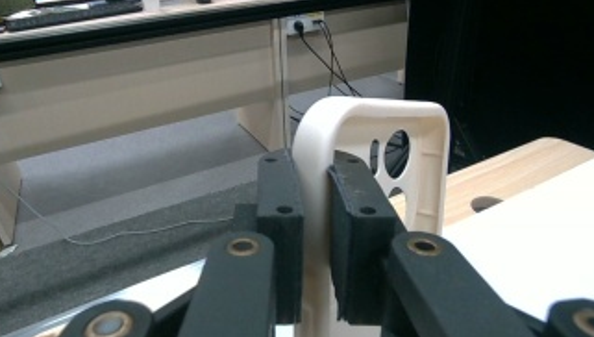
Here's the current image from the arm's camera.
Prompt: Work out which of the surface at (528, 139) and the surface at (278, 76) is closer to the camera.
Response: the surface at (528, 139)

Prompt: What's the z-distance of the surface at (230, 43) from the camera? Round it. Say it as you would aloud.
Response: one hundred fifty centimetres

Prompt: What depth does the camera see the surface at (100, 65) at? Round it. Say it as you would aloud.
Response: one hundred thirty-one centimetres

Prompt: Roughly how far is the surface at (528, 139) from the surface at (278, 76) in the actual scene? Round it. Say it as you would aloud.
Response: ninety-four centimetres

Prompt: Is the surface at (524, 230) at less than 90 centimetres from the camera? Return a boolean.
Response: true

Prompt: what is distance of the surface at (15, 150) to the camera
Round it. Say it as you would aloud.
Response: one hundred twenty-nine centimetres

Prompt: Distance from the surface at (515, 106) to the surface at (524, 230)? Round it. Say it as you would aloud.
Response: one hundred three centimetres

